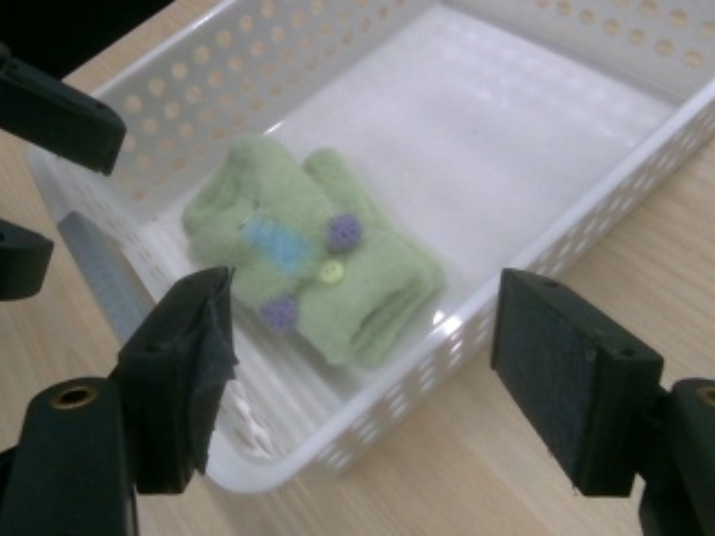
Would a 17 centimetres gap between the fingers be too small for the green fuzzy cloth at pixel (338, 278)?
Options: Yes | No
No
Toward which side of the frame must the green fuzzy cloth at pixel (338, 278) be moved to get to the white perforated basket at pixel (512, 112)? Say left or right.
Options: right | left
right
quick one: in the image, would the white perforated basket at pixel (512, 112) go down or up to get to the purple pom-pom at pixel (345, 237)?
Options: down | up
down
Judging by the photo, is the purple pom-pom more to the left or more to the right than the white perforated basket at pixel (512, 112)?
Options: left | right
left
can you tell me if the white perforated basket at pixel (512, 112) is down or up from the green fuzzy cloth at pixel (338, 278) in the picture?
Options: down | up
up
